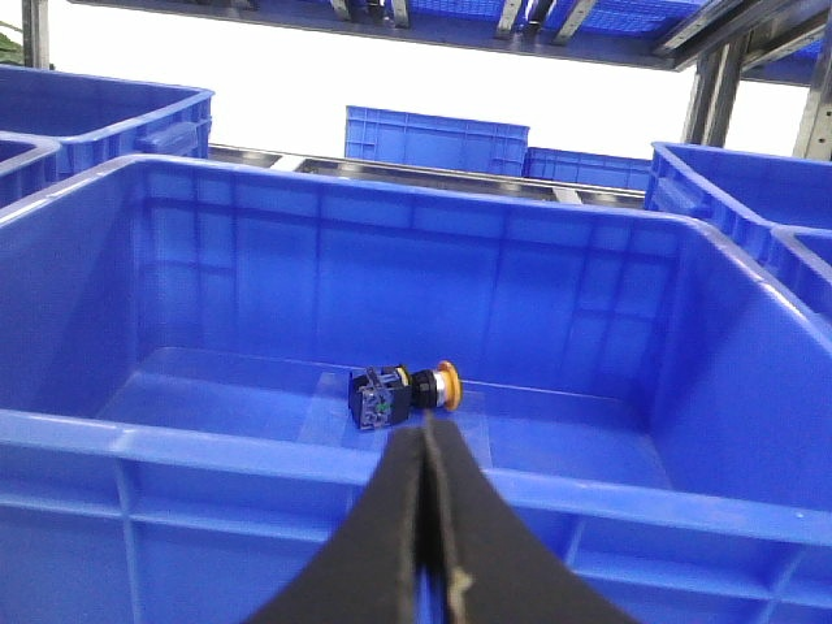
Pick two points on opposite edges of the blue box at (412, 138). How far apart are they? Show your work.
Real size ~ 41.8 cm
Edge pixels: (346, 131), (524, 152)
Apparent size = sqrt((524 - 346)**2 + (152 - 131)**2) = 179 px
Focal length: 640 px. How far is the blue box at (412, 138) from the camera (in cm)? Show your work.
Depth = focal length * real size / apparent size = 640 * 41.8 / 179 = 149.5 cm
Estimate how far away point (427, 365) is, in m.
0.53
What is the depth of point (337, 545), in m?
0.08
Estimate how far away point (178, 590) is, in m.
0.22
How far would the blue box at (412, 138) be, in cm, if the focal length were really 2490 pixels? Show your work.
Depth = focal length * real size / apparent size = 2490 * 41.8 / 179 = 581.5 cm
